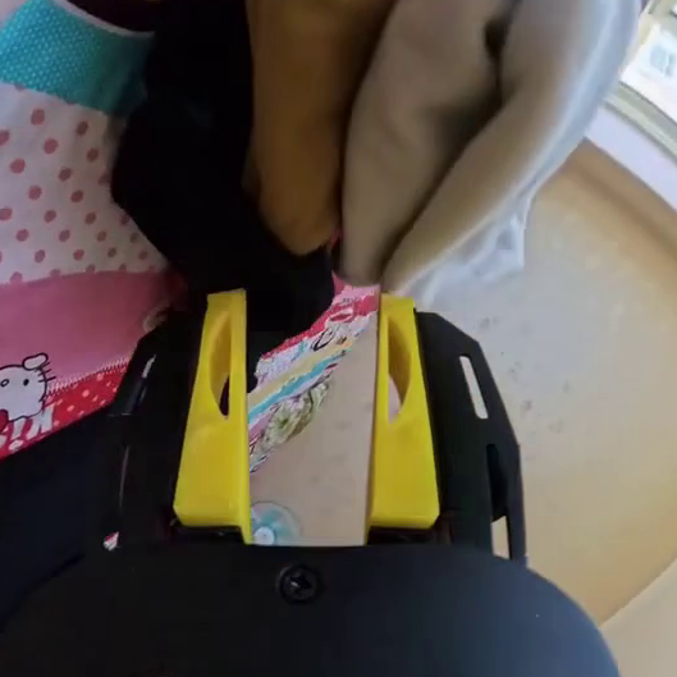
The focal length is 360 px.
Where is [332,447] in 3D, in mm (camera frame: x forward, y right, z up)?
(1902, -31, -586)

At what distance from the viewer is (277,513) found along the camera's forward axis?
1.817 m

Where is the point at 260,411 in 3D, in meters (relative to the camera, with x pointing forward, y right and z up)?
(1.091, -0.239, -0.228)

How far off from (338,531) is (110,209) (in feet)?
7.079

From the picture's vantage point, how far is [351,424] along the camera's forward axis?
185.2 cm

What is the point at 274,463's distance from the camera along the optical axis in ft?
6.597

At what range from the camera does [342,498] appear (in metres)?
1.938

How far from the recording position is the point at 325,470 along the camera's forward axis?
1934 millimetres

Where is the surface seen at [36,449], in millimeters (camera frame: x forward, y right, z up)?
(274, -298, -120)

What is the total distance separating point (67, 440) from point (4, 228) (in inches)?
9.93

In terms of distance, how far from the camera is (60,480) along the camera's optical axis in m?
0.317

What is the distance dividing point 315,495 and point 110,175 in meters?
2.048

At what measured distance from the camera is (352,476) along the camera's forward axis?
1.902 metres

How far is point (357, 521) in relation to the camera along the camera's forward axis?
1.937 m

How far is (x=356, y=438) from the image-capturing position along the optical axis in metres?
1.859

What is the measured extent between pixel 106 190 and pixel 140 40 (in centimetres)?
11.1
